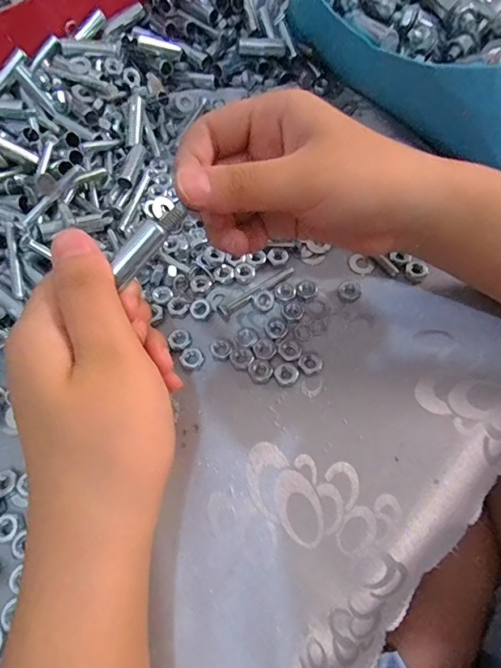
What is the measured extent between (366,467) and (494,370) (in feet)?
0.309

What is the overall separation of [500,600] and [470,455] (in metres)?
0.244

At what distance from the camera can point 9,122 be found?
308 mm

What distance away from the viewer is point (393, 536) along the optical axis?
200mm

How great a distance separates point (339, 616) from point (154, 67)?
39.2cm

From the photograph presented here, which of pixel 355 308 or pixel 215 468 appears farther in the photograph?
pixel 355 308

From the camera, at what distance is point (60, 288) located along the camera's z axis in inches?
5.73

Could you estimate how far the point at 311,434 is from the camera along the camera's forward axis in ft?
0.732

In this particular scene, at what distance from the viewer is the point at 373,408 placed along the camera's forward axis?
22.9 centimetres

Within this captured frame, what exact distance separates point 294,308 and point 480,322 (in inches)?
4.38

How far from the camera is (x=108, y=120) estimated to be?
31.4 centimetres

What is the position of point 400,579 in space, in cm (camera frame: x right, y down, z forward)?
(7.1, 11.6, 19.6)

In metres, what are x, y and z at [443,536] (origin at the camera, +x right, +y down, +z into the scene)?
(0.097, 0.101, 0.208)

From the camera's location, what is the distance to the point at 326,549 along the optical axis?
0.198m

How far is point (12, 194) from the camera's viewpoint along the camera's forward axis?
0.926ft

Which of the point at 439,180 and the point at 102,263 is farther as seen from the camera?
the point at 439,180

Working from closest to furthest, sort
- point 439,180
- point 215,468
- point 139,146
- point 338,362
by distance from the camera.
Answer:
point 439,180 < point 215,468 < point 338,362 < point 139,146

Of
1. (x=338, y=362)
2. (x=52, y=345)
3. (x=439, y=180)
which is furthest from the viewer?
(x=338, y=362)

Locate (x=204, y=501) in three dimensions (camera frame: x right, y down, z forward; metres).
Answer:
(-0.023, 0.085, 0.210)

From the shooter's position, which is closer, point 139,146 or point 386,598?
point 386,598

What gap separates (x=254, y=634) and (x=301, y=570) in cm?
3.3

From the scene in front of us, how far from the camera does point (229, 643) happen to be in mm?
182

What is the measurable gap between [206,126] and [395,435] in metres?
0.179
